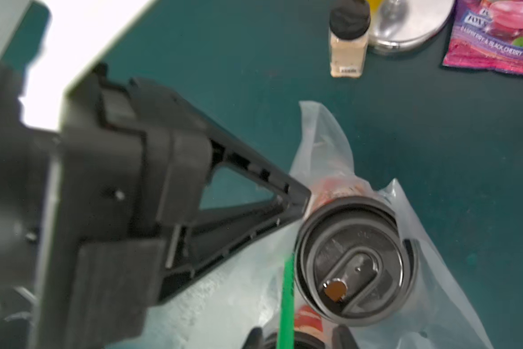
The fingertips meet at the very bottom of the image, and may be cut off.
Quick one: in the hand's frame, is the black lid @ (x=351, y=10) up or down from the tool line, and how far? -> up: 91 mm
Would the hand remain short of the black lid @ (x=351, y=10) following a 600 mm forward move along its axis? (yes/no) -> no
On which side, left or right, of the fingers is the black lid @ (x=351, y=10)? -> right
